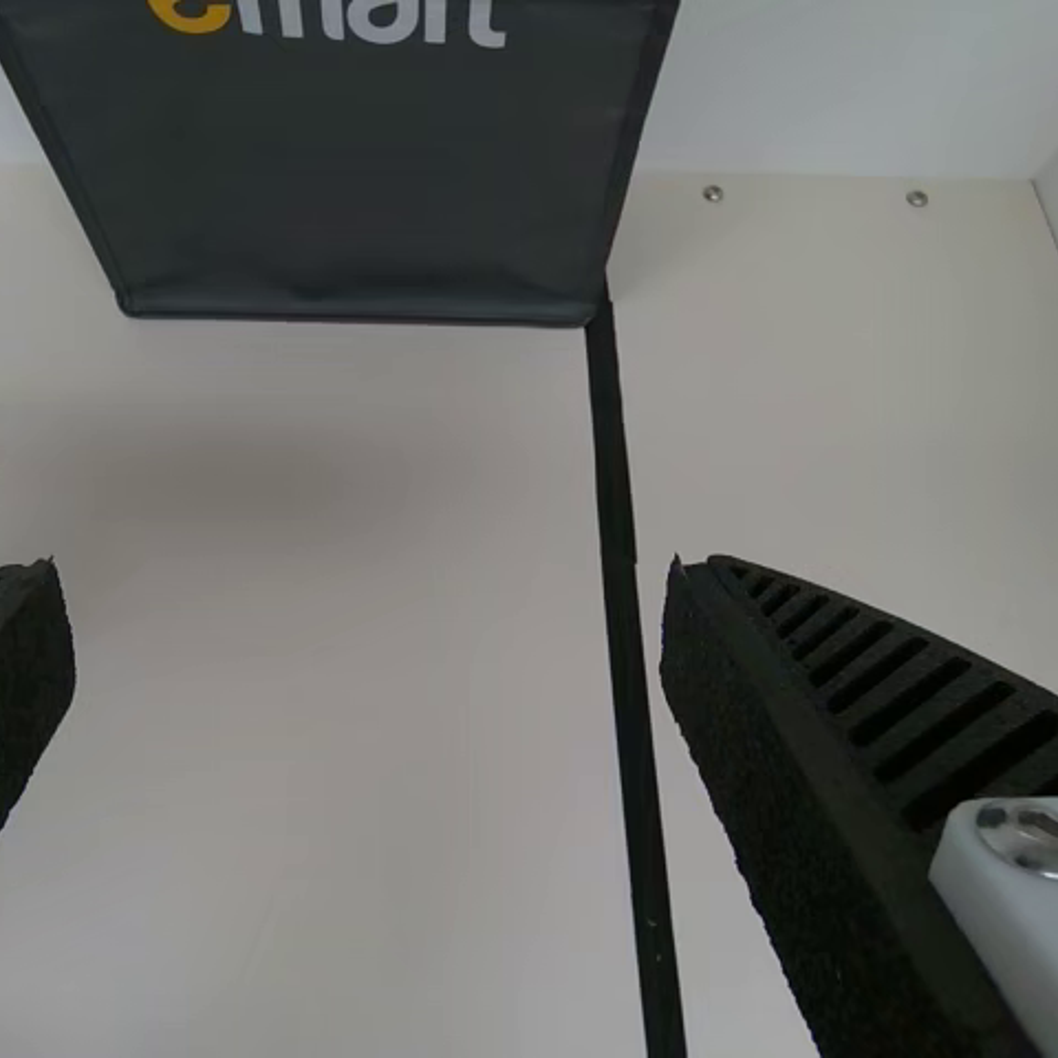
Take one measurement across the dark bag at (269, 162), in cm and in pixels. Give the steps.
Real size: about 29.4 cm
Edge pixels: (51, 162), (631, 162)
Apparent size = 631 - 51 = 580 px
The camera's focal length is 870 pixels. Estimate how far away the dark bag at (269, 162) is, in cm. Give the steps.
Depth = focal length * real size / apparent size = 870 * 29.4 / 580 = 44.1 cm
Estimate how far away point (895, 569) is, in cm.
48.0
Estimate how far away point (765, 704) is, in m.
0.084
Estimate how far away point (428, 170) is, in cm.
44.1
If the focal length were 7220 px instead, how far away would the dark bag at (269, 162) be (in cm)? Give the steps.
Depth = focal length * real size / apparent size = 7220 * 29.4 / 580 = 366.0 cm
